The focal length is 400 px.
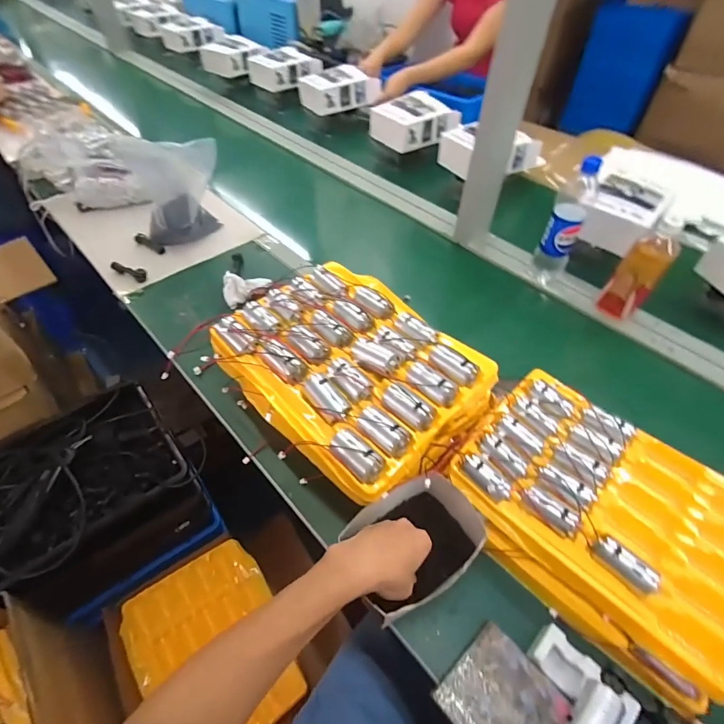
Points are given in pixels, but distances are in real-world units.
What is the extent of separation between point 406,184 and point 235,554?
1073 mm

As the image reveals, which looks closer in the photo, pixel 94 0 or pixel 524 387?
pixel 524 387

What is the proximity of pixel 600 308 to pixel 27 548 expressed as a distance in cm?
114.5

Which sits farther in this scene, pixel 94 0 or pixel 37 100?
pixel 94 0

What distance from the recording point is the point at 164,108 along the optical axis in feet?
6.90

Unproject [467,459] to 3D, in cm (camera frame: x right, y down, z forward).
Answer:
(13.0, 12.0, 49.3)

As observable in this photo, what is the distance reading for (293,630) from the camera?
0.33 meters

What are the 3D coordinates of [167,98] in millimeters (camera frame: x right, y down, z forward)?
(-991, -1342, 2076)

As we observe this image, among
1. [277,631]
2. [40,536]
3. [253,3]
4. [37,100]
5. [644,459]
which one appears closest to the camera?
[277,631]

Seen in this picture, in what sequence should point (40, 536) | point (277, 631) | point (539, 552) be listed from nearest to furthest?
1. point (277, 631)
2. point (539, 552)
3. point (40, 536)

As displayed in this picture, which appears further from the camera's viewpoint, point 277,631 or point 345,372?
point 345,372

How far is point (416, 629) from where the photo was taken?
43.9 centimetres

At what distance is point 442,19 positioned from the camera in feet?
4.79

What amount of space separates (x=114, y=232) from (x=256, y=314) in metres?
0.61

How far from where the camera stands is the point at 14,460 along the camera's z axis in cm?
77.0

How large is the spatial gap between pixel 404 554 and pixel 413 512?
0.442 feet

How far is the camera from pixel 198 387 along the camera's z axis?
0.65m

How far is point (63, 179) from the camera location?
1.04m

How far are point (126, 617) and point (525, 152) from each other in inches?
53.75

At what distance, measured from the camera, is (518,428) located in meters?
0.53

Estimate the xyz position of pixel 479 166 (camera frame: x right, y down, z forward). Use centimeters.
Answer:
(23.1, -38.2, 80.1)

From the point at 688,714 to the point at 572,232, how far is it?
0.69m

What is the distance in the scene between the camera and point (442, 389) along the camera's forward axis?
0.48 metres
